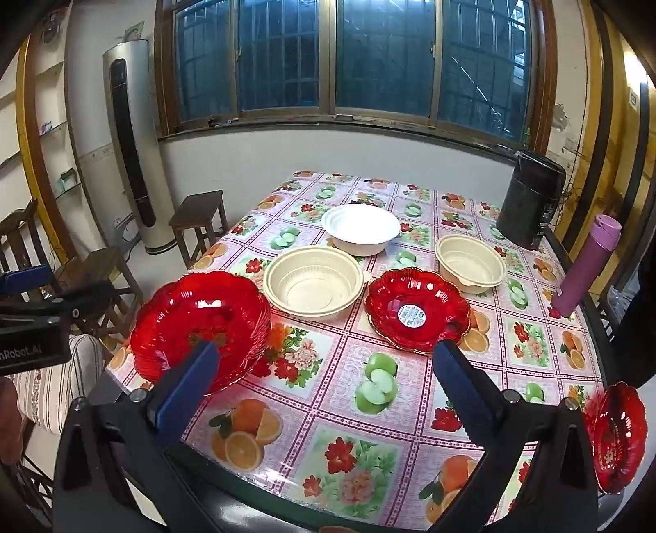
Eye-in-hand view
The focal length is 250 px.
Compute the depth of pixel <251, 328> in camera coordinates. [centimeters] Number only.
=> 33.7
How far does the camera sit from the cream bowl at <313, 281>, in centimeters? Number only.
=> 41.8
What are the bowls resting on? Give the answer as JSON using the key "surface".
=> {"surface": "table with a fruit and flower patterned tablecloth"}
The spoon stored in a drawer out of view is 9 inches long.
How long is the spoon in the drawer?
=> 9 inches
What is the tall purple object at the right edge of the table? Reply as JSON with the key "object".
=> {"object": "bottle"}
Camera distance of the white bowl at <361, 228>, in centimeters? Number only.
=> 50.5
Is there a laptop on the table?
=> No, there isn't.
